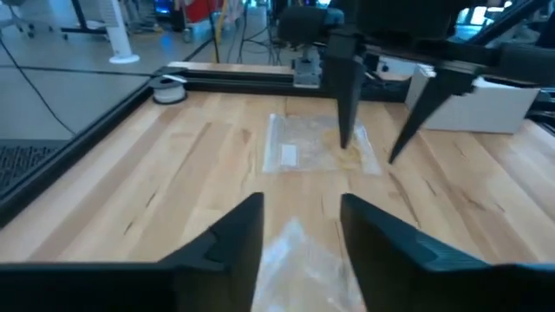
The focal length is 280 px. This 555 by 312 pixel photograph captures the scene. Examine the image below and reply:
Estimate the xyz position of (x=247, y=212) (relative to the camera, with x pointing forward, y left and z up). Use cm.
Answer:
(8.5, 1.0, -1.6)

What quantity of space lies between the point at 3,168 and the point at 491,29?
988 mm

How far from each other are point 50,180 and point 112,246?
0.15 m

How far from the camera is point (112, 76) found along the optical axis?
2.71 meters

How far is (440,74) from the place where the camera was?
188mm

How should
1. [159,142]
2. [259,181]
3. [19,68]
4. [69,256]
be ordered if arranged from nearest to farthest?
[69,256] → [259,181] → [159,142] → [19,68]

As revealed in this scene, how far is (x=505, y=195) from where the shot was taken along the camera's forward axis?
0.34m

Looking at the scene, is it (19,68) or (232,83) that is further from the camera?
(19,68)

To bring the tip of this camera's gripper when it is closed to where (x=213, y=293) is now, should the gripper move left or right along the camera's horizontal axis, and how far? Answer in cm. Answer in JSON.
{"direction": "left", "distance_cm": 2.2}

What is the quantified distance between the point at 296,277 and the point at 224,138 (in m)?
0.25

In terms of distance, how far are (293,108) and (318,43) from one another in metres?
0.30

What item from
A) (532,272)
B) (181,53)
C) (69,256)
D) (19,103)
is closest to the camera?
(532,272)

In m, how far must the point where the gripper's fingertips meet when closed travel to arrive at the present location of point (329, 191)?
0.24

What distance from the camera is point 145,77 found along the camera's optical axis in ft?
8.88

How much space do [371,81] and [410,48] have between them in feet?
1.29

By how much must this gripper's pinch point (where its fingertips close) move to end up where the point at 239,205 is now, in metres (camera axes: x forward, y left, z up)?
(-0.018, 0.023, 0.004)

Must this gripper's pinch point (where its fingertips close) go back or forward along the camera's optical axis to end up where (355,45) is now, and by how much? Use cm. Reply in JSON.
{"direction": "forward", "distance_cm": 9.9}

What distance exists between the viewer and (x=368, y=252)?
0.08m

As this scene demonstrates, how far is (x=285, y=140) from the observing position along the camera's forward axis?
42.8cm

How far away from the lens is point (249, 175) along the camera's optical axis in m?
0.36

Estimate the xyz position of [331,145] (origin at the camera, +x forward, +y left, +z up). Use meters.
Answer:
(0.422, -0.078, 0.021)

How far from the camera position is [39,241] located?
10.74 inches

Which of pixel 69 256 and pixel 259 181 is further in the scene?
pixel 259 181

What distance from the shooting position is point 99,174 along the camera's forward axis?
0.36m

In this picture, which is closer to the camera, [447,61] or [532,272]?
[532,272]

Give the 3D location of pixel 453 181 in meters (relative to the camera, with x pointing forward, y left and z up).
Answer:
(0.363, -0.227, -0.030)

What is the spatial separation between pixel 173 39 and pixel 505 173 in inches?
169.85
